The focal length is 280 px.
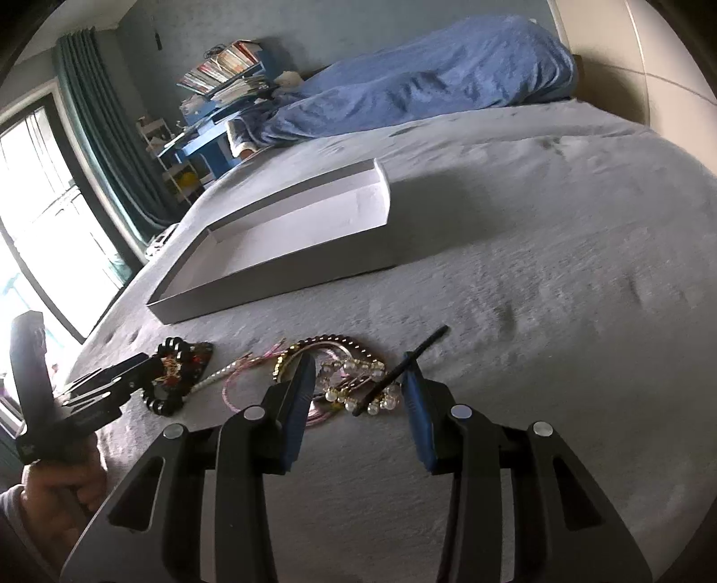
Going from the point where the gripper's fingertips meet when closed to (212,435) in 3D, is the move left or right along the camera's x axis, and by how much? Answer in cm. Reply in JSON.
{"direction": "left", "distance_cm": 4.6}

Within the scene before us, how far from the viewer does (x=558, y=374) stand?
107 mm

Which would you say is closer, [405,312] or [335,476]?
[335,476]

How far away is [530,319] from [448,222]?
127 millimetres

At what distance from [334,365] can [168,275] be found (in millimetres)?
288

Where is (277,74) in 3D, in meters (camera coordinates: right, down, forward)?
(-0.498, -1.409, 1.298)

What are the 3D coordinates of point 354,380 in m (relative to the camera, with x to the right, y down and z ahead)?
(0.000, 0.048, 0.149)

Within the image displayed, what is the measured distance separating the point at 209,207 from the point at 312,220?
479 mm

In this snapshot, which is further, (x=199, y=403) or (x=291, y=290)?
(x=291, y=290)

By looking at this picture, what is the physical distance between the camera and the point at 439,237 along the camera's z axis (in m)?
0.222

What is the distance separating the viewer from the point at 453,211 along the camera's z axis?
0.808ft

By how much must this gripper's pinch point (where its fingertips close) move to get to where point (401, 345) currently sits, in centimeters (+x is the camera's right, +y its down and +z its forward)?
(2.6, -0.6, 2.9)

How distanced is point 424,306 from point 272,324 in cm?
11.8

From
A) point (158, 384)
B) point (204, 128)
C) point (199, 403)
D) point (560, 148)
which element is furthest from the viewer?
point (204, 128)

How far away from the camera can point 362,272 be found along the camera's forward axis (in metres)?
0.221

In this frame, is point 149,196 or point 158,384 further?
point 149,196

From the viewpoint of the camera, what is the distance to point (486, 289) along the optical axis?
165 millimetres

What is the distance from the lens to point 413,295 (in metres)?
0.184

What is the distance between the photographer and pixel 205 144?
1.386 meters

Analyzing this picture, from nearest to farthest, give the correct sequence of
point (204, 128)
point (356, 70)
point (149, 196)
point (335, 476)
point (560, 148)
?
point (335, 476) < point (560, 148) < point (356, 70) < point (204, 128) < point (149, 196)

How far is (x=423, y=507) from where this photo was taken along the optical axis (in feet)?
0.284

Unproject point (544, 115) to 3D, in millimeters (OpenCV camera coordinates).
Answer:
(467, -440, 451)

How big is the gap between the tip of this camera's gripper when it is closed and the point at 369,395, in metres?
0.015

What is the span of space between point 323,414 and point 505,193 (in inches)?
10.21

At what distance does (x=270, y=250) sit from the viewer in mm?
313

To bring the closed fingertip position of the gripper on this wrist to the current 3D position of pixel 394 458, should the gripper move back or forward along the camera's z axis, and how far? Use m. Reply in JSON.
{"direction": "back", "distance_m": 0.020}

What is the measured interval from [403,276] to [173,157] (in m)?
2.405
